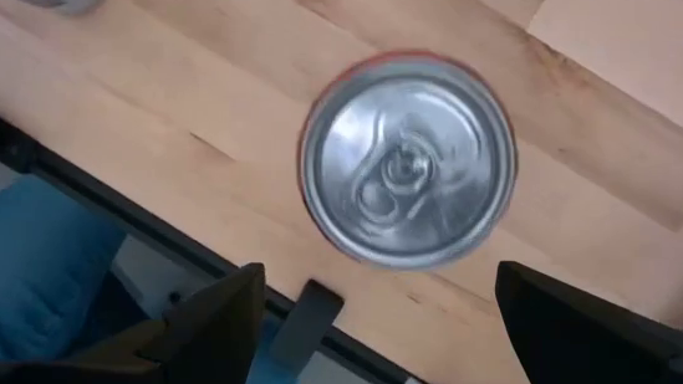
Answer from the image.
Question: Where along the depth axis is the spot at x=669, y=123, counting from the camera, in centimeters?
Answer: Around 20.1 cm.

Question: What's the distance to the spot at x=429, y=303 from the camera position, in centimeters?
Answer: Around 23.3 cm.

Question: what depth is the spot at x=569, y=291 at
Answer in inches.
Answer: Around 3.2 in.

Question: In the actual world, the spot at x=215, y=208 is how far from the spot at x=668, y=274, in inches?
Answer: Around 10.1 in.

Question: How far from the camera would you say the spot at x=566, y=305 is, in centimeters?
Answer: Around 7.6 cm.

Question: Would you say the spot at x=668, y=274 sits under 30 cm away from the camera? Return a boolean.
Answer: True

